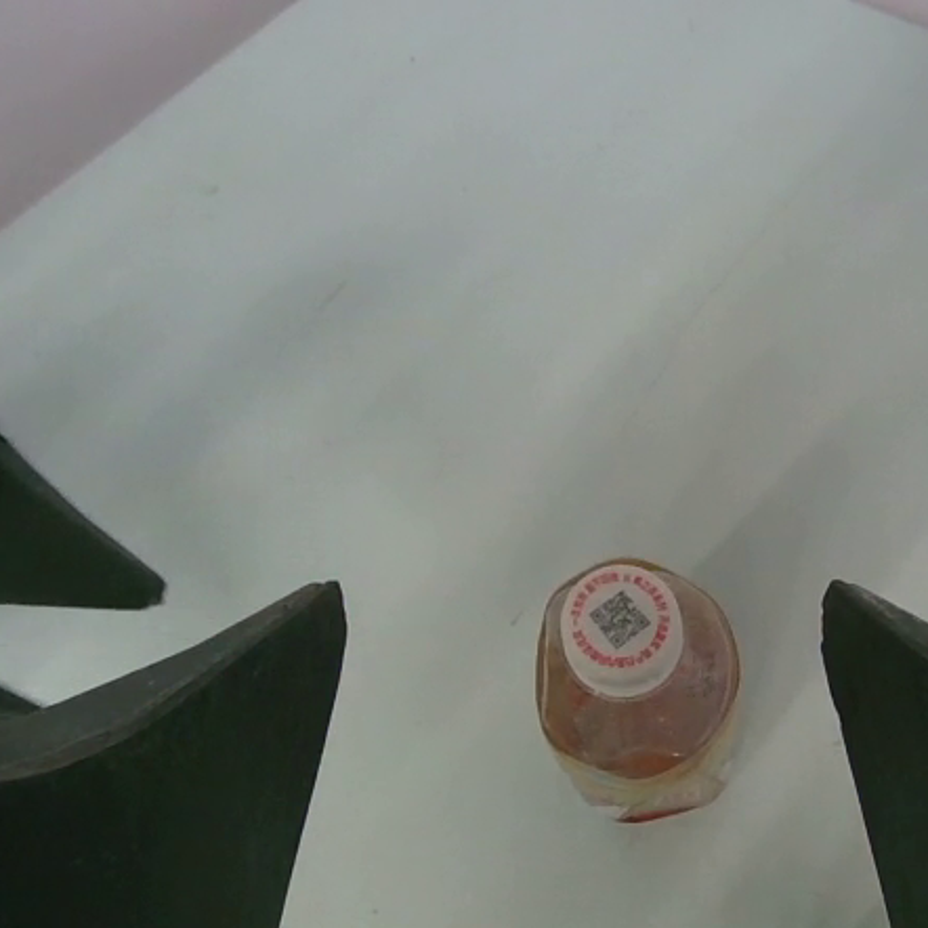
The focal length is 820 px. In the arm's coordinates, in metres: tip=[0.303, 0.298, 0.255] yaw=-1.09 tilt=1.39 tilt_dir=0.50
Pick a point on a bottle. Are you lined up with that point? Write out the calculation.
Bottle: at (635, 662)
Where the gripper would land if it went straight down: (614, 690)
Error right in the image ≈ 0.006 m
Error up in the image ≈ 0.005 m
Image right, in the arm's axes = (cos(yaw), sin(yaw)) = (cos(-1.09), sin(-1.09)) = (0.462, -0.887)
Image up, in the arm's axes = (-sin(yaw), cos(yaw)) = (0.887, 0.462)
Move = error right · image right + error up · image up = 0.006 · (0.462, -0.887) + 0.005 · (0.887, 0.462) = (0.007, -0.003) m
Goal = tip + move = (0.303, 0.298) + (0.007, -0.003) = (0.310, 0.295) m
Length of the move = √(0.007² + (-0.003)²) = 0.008 m
Lined up (within 0.02 m)? 0.008 < 0.02, so yes
